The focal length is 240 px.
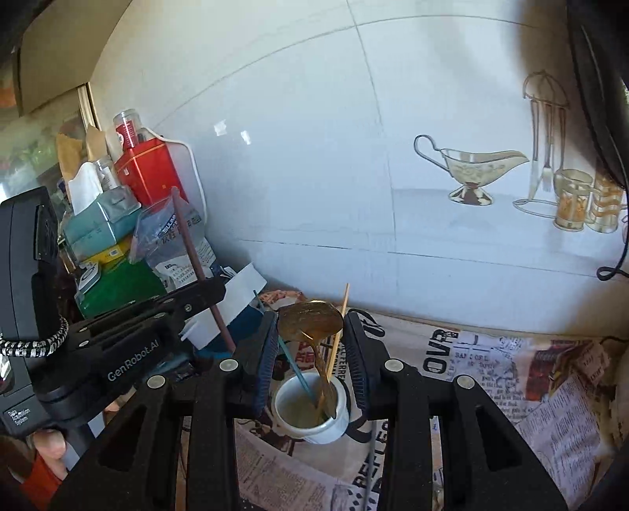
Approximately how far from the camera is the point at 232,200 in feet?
1.368

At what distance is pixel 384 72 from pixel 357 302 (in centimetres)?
35.4

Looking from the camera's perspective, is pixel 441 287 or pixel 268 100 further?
pixel 441 287

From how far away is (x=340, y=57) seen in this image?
0.194m

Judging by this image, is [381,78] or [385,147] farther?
[385,147]

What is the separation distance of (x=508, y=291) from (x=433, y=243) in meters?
0.142

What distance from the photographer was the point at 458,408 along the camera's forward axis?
0.170 feet

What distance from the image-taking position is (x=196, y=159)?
39.5 cm

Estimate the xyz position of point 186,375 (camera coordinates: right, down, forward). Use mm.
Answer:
(-219, 208, 362)

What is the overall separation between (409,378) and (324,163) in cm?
27.7

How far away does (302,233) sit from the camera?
1.267 ft

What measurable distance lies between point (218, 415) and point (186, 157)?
476mm

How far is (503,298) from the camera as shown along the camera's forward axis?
26.3 centimetres

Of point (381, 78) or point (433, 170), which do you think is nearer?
point (381, 78)

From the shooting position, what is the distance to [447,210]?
0.812ft

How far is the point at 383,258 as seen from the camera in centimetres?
33.7

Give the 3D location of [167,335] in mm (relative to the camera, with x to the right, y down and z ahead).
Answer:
(-68, 37, 100)

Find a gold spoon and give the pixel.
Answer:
(310, 320)
